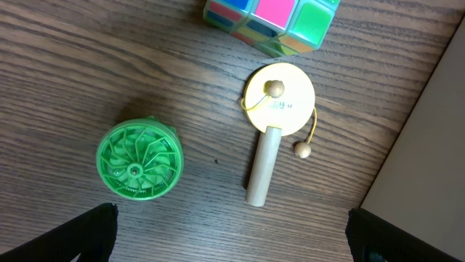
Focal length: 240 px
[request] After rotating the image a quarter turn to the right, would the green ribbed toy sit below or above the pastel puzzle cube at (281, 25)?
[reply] Above.
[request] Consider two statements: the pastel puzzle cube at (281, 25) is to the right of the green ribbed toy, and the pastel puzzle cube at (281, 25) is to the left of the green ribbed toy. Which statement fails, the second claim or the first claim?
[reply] The second claim.
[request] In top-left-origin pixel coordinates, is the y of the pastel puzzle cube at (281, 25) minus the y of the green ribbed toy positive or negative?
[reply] Negative.
